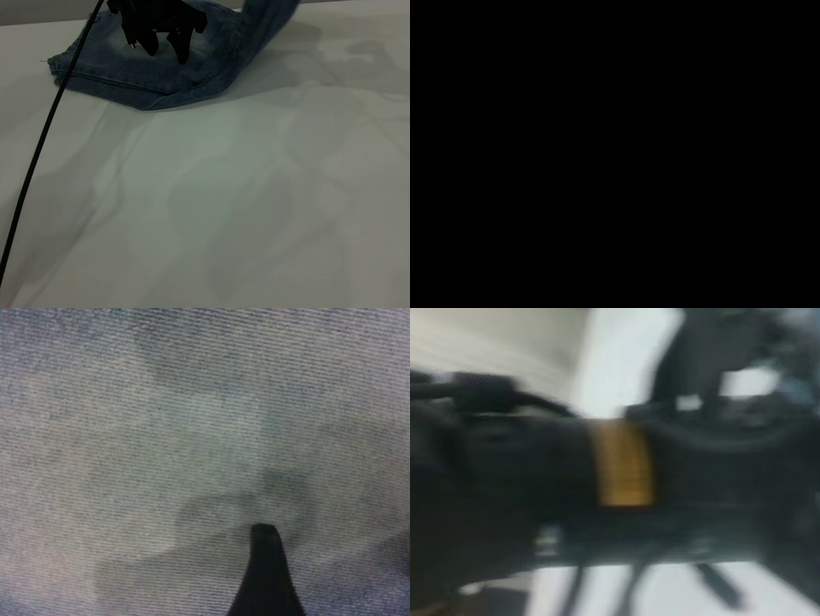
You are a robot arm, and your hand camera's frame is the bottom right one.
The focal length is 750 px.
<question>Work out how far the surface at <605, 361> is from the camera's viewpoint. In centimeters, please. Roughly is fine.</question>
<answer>91 centimeters</answer>
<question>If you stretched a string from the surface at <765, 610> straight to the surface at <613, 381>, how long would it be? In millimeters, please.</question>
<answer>428 millimeters</answer>
